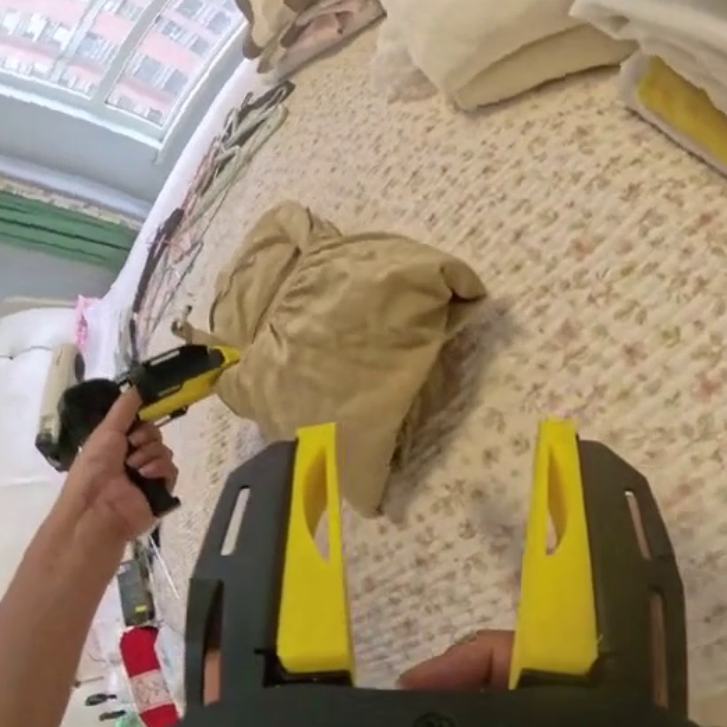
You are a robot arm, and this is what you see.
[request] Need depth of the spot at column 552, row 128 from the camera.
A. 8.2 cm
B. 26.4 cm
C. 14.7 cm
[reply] B. 26.4 cm
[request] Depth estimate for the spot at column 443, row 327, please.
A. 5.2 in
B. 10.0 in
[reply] B. 10.0 in
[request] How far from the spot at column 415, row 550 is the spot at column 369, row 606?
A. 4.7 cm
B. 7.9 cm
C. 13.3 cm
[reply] B. 7.9 cm
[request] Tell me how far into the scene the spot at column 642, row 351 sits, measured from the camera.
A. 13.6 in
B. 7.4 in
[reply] B. 7.4 in
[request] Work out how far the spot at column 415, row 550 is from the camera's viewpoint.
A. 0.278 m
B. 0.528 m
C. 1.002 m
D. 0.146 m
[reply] A. 0.278 m
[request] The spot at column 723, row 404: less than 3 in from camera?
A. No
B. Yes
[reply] A. No
